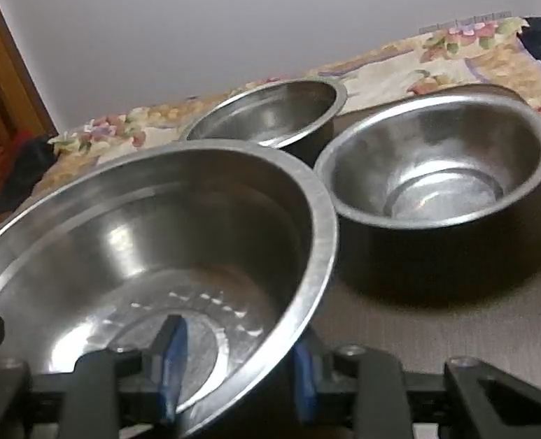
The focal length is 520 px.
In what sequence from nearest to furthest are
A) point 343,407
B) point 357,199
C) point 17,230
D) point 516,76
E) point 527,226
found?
point 343,407 < point 17,230 < point 527,226 < point 357,199 < point 516,76

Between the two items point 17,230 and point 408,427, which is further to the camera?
point 17,230

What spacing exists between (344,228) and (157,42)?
6.932 feet

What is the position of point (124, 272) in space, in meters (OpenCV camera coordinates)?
(-0.063, 0.023, 0.219)

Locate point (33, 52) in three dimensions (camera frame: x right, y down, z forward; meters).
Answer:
(-1.151, -0.818, 2.250)

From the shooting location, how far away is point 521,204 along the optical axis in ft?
0.86

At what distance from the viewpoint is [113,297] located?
0.21m

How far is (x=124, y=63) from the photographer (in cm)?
224.9

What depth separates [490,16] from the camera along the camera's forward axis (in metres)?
1.96

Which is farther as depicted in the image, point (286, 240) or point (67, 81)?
point (67, 81)

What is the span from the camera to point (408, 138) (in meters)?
0.32

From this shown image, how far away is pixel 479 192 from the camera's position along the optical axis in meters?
0.28

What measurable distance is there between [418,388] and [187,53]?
7.473ft

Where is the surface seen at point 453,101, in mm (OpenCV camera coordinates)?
(115, -73, 304)

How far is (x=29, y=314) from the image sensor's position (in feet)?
0.66

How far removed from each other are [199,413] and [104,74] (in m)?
2.42

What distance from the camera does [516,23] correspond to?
3.999 feet

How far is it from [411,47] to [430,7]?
0.82 m

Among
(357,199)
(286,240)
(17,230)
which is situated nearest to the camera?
(286,240)

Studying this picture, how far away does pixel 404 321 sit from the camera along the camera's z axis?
0.23m

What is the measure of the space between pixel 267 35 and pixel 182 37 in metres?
0.38

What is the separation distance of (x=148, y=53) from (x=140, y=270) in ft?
7.21

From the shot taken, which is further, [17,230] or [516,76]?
[516,76]
